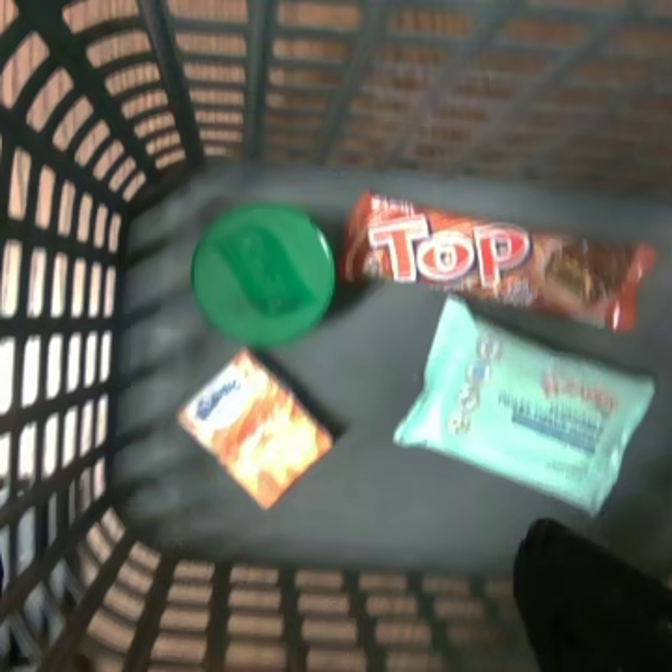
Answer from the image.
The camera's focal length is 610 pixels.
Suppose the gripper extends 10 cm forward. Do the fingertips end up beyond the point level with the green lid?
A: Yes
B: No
B
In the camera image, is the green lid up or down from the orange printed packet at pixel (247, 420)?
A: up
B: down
A
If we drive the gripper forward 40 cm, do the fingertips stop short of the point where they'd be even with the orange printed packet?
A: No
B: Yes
A
